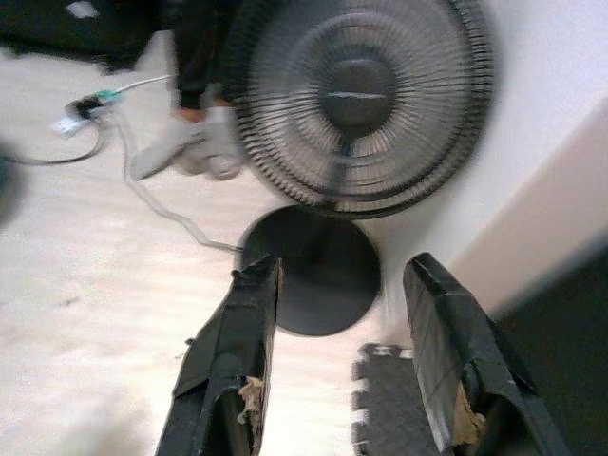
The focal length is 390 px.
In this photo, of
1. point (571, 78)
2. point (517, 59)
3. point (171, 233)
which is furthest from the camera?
point (171, 233)

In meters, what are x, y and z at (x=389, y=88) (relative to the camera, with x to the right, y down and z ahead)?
(0.106, -0.166, 0.476)

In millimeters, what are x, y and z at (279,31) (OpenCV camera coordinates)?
(-29, -230, 463)

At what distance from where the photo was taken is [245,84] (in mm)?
493

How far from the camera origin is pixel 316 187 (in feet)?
1.794

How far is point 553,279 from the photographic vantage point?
1.660 feet

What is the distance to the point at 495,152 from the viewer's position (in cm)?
46.7

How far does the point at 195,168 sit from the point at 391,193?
630 millimetres

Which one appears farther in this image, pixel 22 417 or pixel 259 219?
pixel 259 219

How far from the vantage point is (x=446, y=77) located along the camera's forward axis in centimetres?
46.3

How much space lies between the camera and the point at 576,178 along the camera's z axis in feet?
1.162

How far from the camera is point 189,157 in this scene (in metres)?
1.007

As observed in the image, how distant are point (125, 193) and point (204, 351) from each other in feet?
3.197

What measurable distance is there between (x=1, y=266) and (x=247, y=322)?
963mm

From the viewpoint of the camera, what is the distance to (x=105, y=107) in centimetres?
109.4

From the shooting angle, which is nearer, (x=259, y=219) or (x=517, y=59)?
(x=517, y=59)

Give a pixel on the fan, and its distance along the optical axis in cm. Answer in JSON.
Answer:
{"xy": [360, 101], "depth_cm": 48.4}

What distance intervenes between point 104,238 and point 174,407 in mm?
909
